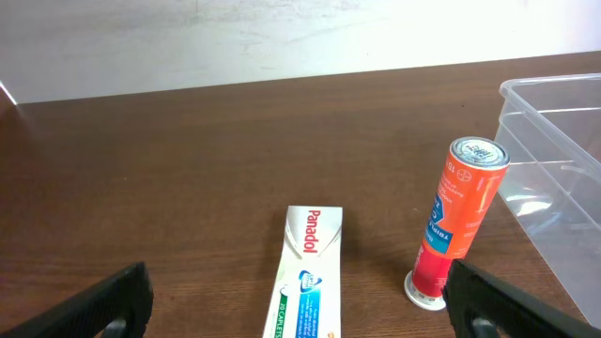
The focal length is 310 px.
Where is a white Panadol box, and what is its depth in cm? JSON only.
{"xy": [303, 314], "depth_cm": 20.4}
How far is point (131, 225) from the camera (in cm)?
32.1
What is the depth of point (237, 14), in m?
0.520
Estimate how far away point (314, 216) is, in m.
0.272
